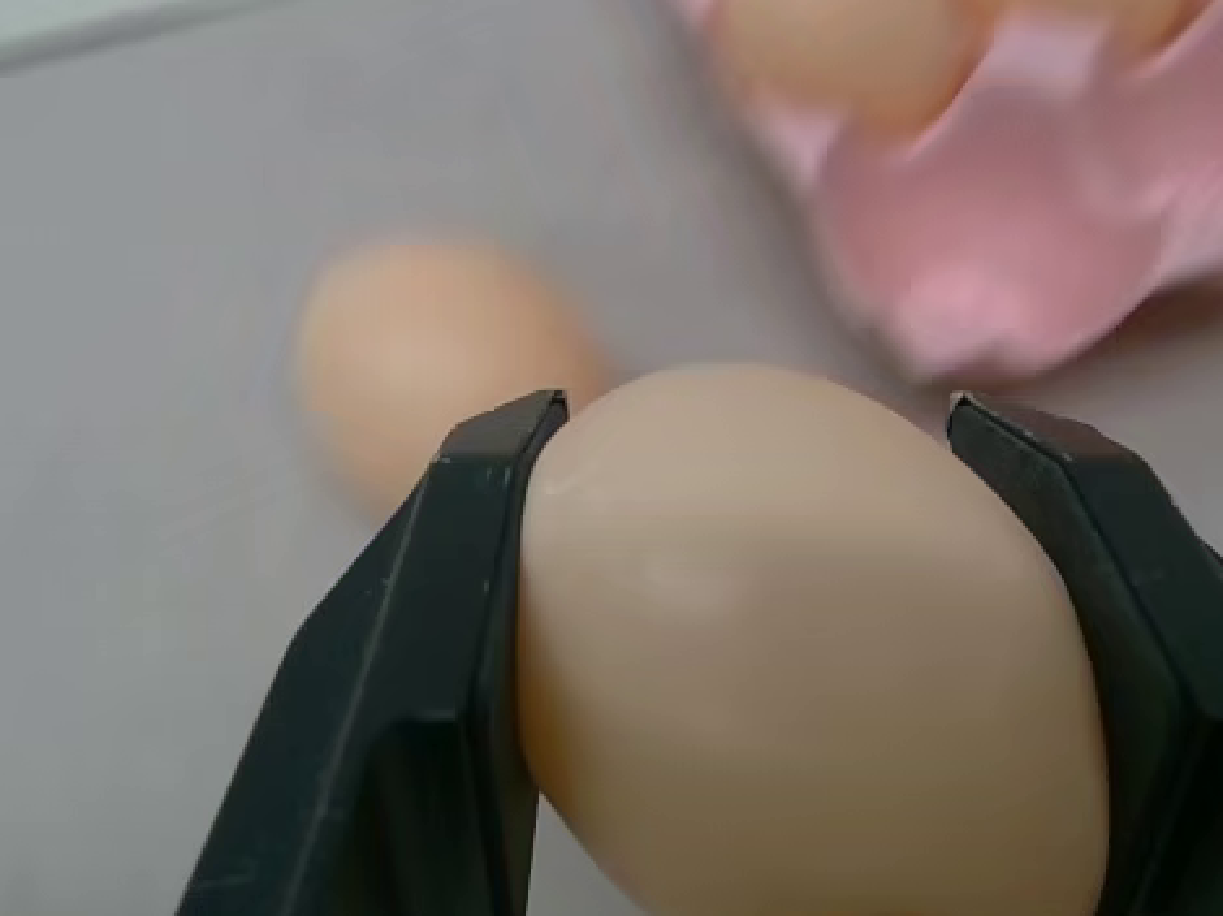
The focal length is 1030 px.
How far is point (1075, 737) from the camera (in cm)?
6.7
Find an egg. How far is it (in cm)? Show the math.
Location: (428, 336)
Edge pixels: (310, 418), (544, 284)
Span in pixels = √((544 - 310)² + (418 - 284)²) = 270 px
Actual span ≈ 3.6 cm
Depth = focal length · actual span / span in pixels = 1030 · 3.6 / 270 = 13.7 cm
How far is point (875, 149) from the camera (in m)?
0.160
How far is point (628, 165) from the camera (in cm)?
19.5
